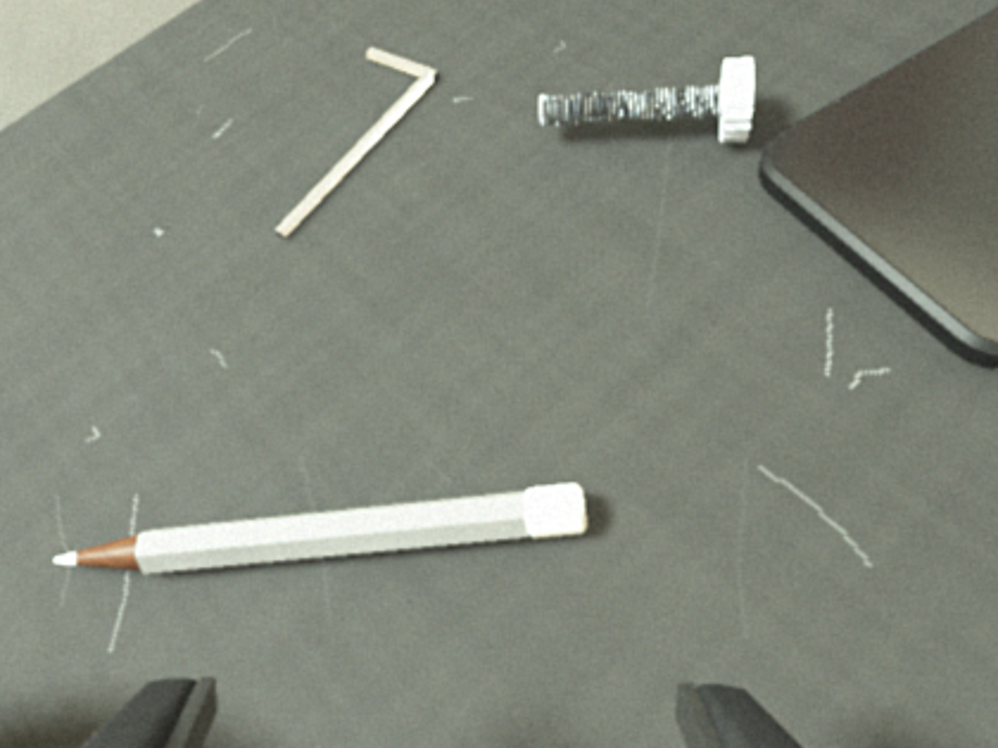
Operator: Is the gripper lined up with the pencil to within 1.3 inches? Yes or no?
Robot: Yes.
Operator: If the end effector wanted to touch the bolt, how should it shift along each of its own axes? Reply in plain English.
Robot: My fingers reach the bolt once I move 2.4 inches to the right, 3.1 inches up and 4.8 inches forward.
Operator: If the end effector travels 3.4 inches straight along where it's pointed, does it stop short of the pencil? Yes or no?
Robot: No.
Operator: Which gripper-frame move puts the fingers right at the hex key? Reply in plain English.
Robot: For the jaws to reach the hex key, they need to travel 0.9 inches to the left, 2.8 inches up and 5.8 inches forward.
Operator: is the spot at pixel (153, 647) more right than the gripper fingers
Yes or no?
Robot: No.
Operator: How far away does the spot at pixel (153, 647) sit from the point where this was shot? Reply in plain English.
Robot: From where the picture was taken, the spot at pixel (153, 647) is about 6.6 inches away.
